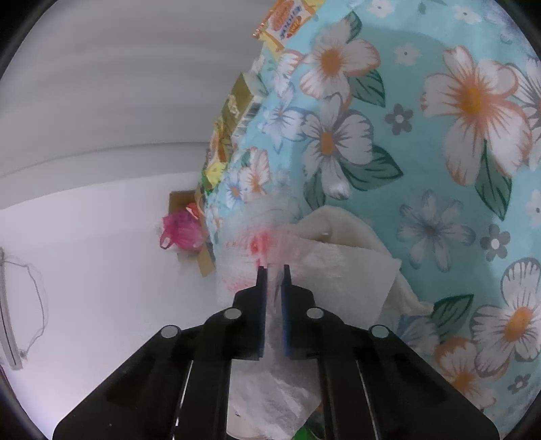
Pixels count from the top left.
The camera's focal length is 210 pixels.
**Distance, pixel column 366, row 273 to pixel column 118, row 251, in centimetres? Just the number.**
142.0

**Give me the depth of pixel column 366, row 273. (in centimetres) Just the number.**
10.4

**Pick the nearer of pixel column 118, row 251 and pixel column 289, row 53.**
pixel column 289, row 53

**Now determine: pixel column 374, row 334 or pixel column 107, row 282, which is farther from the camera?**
pixel column 107, row 282

